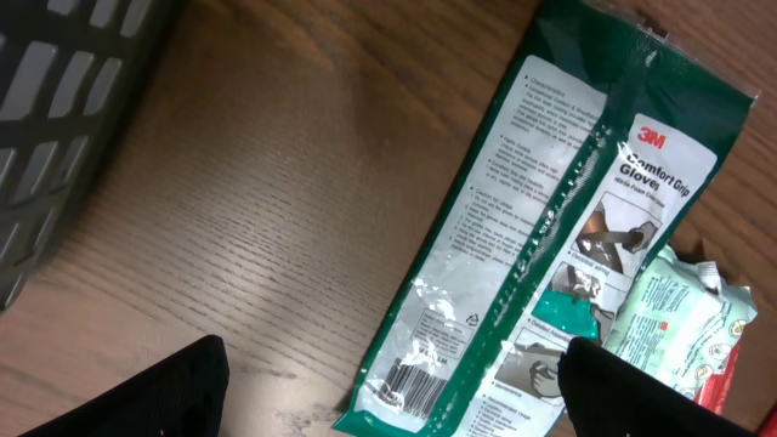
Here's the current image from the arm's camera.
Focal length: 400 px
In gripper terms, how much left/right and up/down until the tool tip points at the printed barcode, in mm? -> Right 13 mm and down 136 mm.
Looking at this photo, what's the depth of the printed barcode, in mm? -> Approximately 251 mm.
